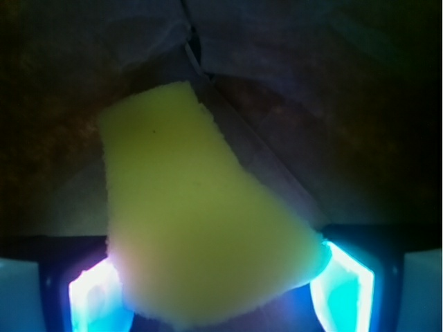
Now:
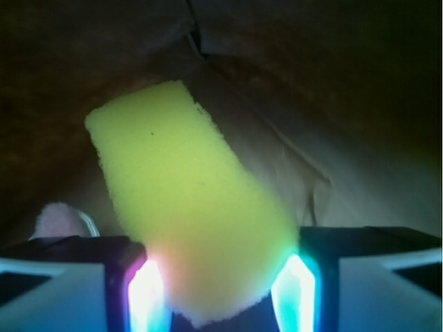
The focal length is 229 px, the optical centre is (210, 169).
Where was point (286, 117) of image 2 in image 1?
[319, 168]
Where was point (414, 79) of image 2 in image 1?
out of view
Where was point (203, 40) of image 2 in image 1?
[204, 53]
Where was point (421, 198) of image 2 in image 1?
out of view
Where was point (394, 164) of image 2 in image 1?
out of view
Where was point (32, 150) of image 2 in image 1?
out of view
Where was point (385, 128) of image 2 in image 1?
out of view
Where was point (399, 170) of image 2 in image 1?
out of view
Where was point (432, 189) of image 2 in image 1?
out of view
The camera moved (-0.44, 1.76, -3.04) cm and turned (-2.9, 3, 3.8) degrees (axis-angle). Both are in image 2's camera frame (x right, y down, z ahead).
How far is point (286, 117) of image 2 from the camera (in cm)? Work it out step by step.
Same point in image 1: (319, 168)
Lens distortion: small
With the camera's turn undone = (319, 168) rotated by (2.9, -3, -3.8) degrees = (304, 150)
Disparity in y = 150 - 117 = 33 px
Pixels from centre = 150 - 169 = -19 px
Depth = (focal length * move down - pixels from centre * move ahead) / disparity = (229 * 1.76 - (-19) * (-3.04)) / 33 = (403.04 - 57.76) / 33 = 345.28 / 33 = 10.5 cm
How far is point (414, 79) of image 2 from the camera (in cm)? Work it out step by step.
Same point in image 1: out of view, so can't triangulate
Estimated depth: about 6.5 cm
